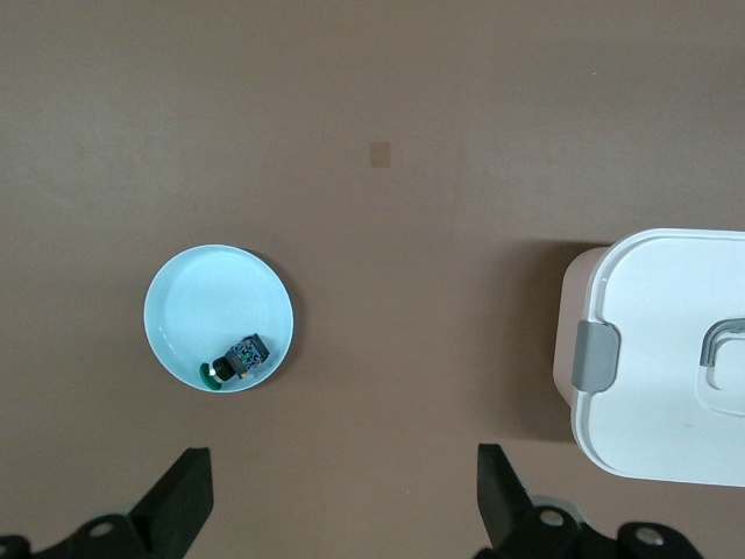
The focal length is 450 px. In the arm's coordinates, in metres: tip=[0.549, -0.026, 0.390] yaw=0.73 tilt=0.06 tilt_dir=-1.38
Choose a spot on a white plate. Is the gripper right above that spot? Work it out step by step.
White plate: at (215, 296)
Where the gripper would land: (378, 289)
Offset right in the picture ≈ -0.202 m
Offset up in the picture ≈ -0.004 m
Picture right, in the arm's axes = (cos(yaw), sin(yaw)) = (cos(0.73), sin(0.73)) = (0.745, 0.667)
Picture up, in the arm's axes = (-sin(yaw), cos(yaw)) = (-0.667, 0.745)
Move = offset right × picture right + offset up × picture up = -0.202 × (0.745, 0.667) + (-0.004) × (-0.667, 0.745) = (-0.148, -0.138) m
New position = tip + move = (0.549, -0.026) + (-0.148, -0.138) = (0.401, -0.164) m
Distance to move = √((-0.148)² + (-0.138)²) = 0.202 m
Lined up (within 0.02 m)? 0.202 ≥ 0.02, so no
